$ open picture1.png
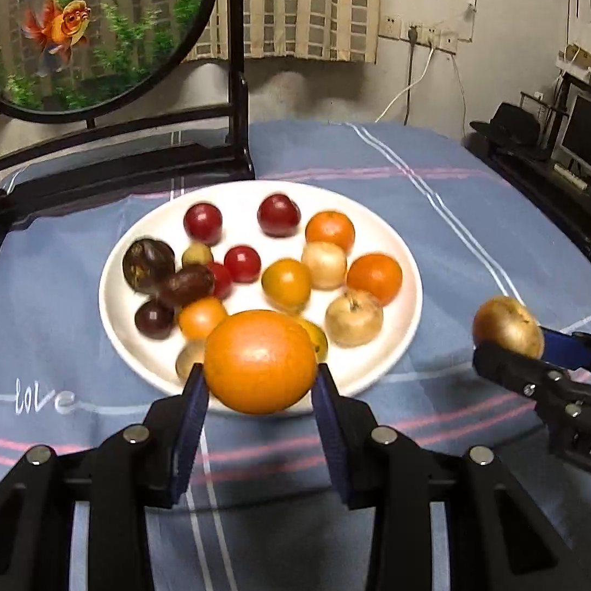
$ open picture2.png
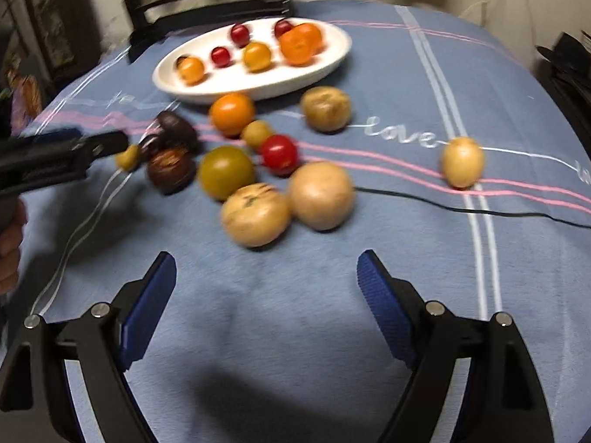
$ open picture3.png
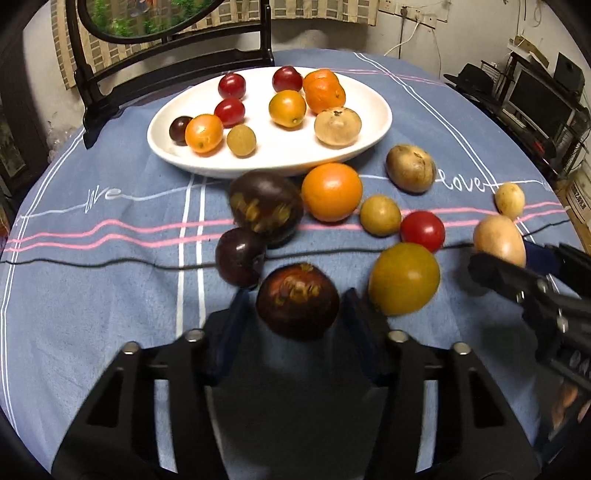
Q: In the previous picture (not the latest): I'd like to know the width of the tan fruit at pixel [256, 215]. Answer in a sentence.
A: I'd put it at 1.6 inches.
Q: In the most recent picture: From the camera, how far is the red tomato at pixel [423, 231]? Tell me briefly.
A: Somewhere near 4.9 inches.
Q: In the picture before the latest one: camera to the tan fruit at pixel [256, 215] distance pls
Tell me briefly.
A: Roughly 5.9 inches.
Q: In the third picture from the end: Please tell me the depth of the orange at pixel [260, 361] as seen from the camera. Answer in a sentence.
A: It's roughly 4.0 inches from the lens.
